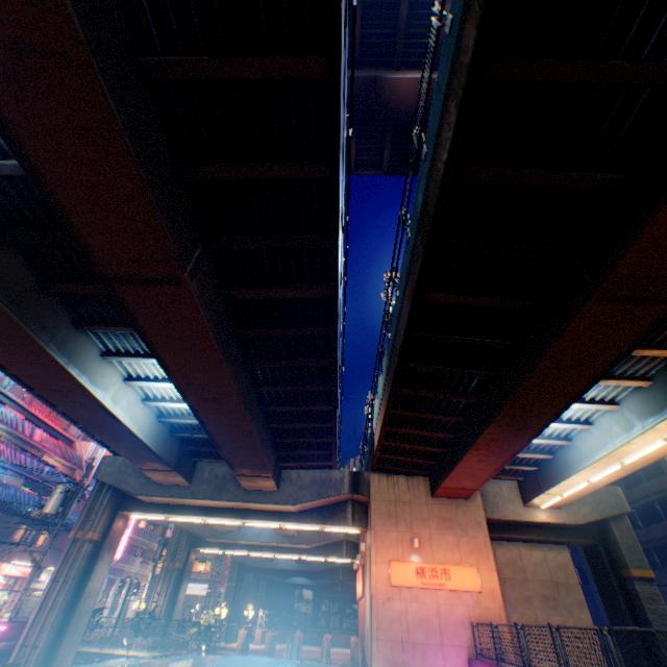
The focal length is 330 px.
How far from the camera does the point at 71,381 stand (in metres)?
11.7

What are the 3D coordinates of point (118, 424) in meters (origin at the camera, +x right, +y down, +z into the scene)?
(-9.20, 3.90, 14.25)

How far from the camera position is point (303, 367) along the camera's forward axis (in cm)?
1314

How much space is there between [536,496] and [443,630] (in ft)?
27.0

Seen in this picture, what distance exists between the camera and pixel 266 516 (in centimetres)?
2050

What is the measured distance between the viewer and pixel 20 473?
30562mm

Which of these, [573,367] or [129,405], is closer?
[573,367]

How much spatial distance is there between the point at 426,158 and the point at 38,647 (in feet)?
88.1

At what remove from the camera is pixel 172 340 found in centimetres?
948

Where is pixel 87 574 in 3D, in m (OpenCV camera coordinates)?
(-13.77, 13.47, 18.62)

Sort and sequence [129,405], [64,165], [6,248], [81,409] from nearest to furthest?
[64,165] → [6,248] → [81,409] → [129,405]

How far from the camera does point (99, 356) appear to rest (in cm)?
1244

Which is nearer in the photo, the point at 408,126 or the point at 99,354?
the point at 99,354

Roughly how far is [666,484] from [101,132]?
4073 centimetres

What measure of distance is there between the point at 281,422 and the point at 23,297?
10.8 meters

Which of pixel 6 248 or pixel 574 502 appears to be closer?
pixel 6 248

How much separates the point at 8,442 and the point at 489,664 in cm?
3854

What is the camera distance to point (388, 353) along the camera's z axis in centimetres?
1449

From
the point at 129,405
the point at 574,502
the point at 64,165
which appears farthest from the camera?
the point at 574,502

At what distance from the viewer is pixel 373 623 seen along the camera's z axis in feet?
52.2

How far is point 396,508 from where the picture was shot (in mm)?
19141

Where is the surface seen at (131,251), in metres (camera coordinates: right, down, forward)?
(-4.33, -1.76, 7.16)

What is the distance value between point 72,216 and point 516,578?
26.2 meters
